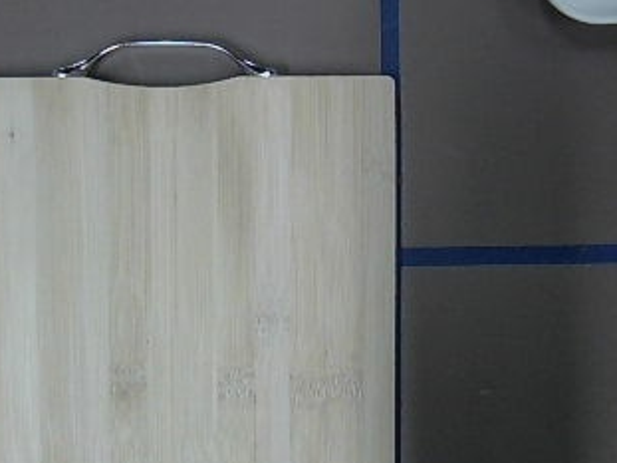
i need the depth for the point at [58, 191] 0.486 meters
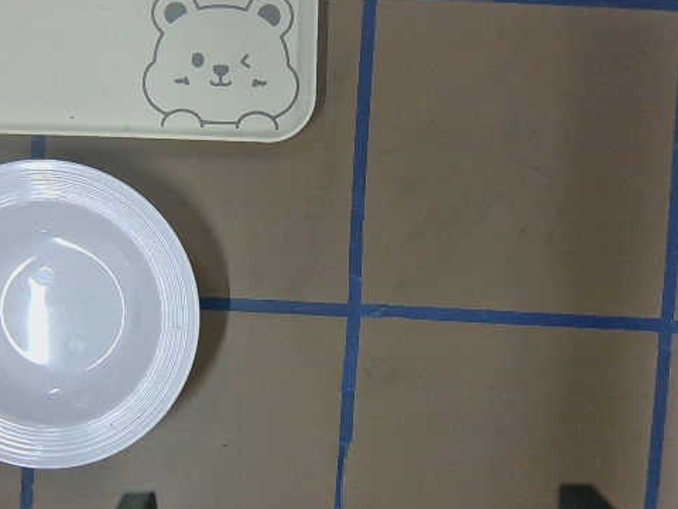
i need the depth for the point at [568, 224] 0.506 meters
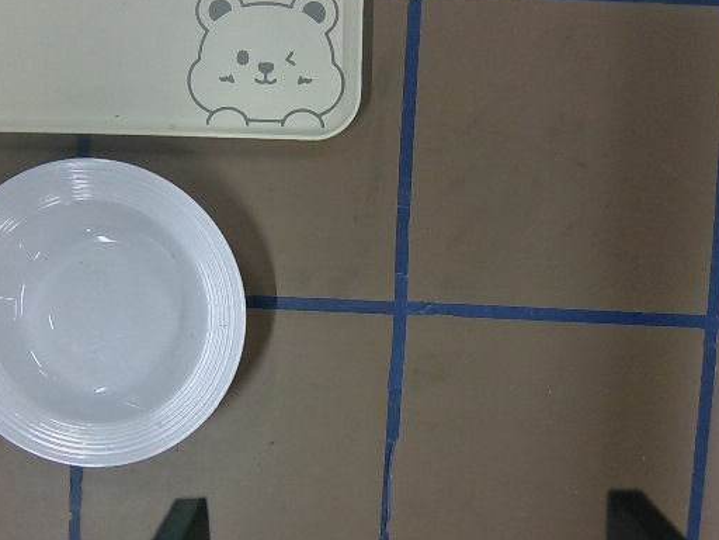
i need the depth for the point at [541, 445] 0.504 meters
